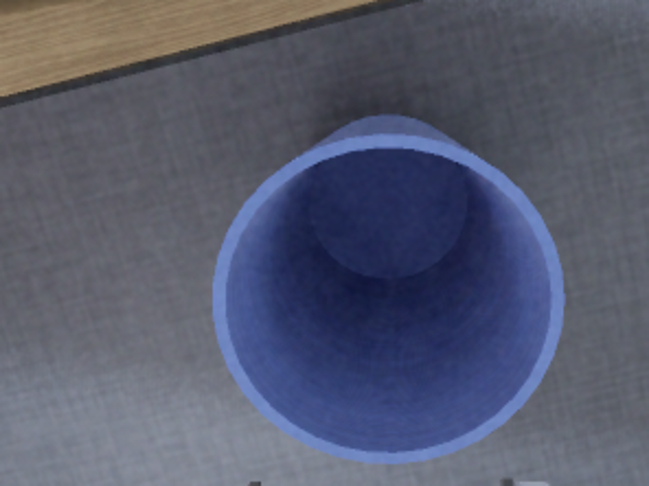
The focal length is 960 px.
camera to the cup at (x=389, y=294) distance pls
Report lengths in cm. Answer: 30.8 centimeters
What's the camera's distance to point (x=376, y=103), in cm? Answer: 30.4 centimeters
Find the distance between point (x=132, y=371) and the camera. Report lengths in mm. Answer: 338 millimeters
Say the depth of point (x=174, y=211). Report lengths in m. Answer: 0.319 meters
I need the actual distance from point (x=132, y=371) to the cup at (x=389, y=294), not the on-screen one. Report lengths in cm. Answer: 9.6 centimeters
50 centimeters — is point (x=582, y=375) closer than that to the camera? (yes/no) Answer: Yes
